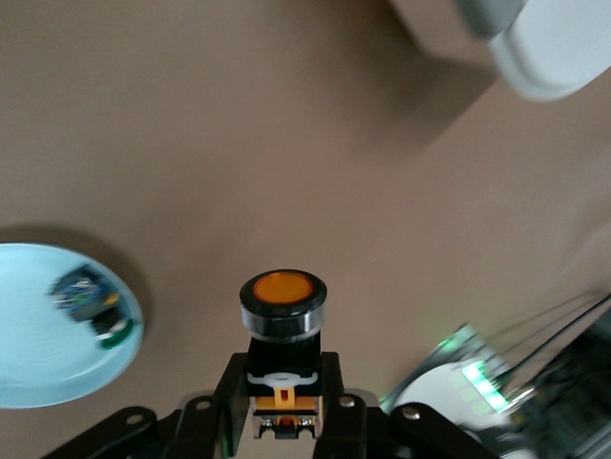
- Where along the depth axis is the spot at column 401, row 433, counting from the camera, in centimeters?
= 10.4
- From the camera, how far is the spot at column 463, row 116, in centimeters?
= 40.6
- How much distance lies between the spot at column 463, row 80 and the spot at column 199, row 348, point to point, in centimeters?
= 41.6
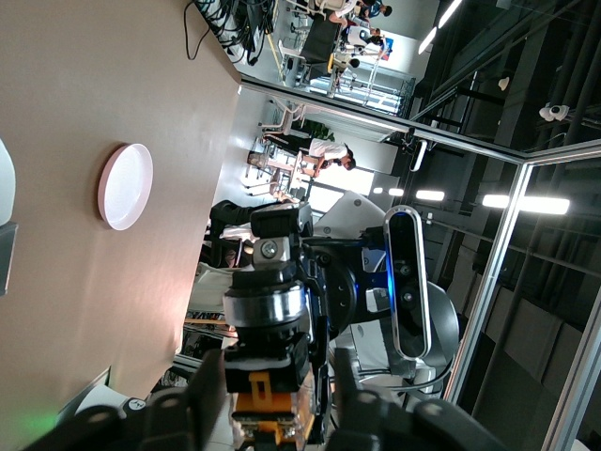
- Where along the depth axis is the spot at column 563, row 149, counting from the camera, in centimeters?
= 126.9
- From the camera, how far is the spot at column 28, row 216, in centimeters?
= 53.7
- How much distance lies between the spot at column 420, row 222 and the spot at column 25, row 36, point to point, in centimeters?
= 53.2
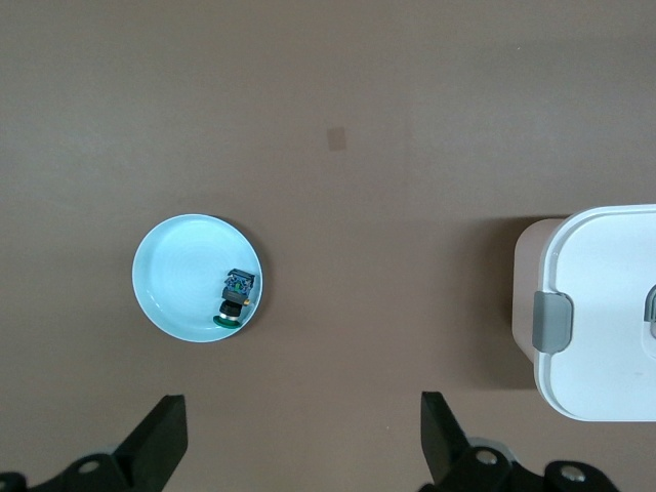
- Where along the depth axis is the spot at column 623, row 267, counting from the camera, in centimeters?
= 40.3
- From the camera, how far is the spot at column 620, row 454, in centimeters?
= 59.9
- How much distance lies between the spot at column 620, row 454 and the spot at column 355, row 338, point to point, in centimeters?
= 44.4
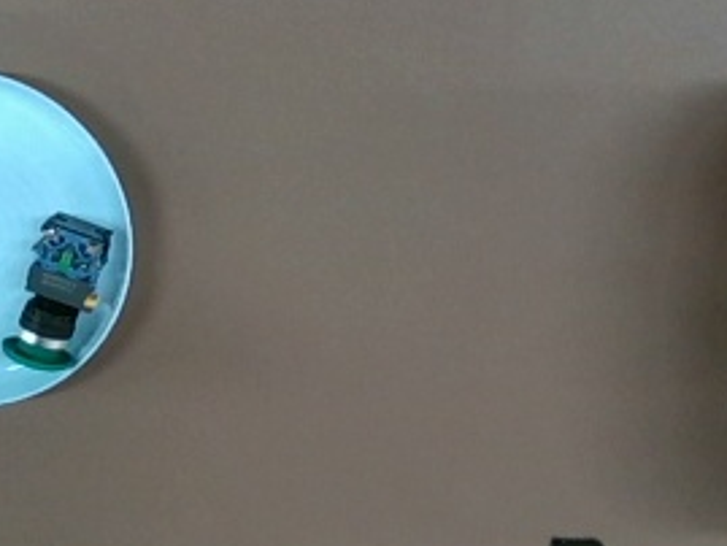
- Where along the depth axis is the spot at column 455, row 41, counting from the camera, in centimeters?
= 54.2
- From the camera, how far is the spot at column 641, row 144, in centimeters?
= 55.9
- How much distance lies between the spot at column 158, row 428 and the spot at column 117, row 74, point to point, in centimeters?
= 19.9
